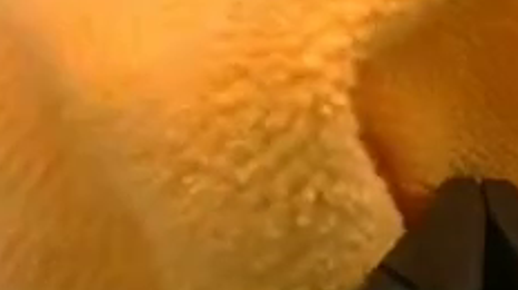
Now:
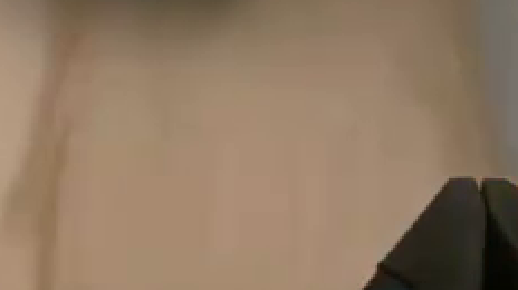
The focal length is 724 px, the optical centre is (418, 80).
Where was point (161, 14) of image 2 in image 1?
out of view
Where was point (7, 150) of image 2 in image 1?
out of view
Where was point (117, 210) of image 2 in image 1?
out of view
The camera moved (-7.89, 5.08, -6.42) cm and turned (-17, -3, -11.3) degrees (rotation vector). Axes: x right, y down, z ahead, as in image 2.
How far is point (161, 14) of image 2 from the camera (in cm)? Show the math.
Match in image 1: out of view, so can't triangulate
Depth by eye ≈ 21.9 cm
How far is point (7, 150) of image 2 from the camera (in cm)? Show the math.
Match in image 1: out of view, so can't triangulate
Depth by eye ≈ 19.7 cm
